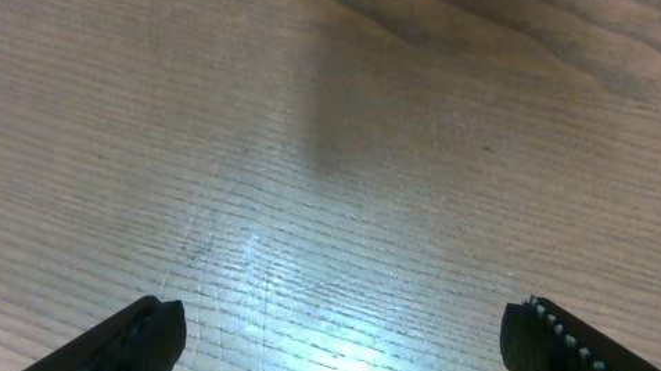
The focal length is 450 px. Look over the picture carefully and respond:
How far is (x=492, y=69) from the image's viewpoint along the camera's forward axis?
0.179 metres

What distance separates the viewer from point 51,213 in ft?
0.665

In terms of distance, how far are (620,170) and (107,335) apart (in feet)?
0.626

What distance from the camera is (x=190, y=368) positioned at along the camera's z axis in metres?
0.208

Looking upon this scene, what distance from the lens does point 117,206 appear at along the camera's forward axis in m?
0.200

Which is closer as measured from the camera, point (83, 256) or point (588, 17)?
point (588, 17)

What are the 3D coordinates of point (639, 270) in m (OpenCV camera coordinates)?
(0.131, 0.036, 0.186)

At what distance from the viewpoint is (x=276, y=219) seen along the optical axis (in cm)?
19.5

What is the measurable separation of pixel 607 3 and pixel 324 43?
11.4 centimetres

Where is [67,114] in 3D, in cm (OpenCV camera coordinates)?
(-11.3, -3.1, 19.6)

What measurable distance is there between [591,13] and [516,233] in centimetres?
9.4

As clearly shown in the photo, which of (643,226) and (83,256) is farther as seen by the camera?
(83,256)

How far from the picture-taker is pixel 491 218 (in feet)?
0.616

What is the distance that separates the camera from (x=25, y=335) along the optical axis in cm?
21.2

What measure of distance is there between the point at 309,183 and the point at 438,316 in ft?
0.262

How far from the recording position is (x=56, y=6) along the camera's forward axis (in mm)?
189

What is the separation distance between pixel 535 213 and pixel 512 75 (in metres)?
0.058

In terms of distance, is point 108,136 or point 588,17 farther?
point 108,136

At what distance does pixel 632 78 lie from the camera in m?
0.175

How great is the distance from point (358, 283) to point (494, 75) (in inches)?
4.09

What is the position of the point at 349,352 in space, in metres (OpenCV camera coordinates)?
(0.009, 0.073, 0.201)
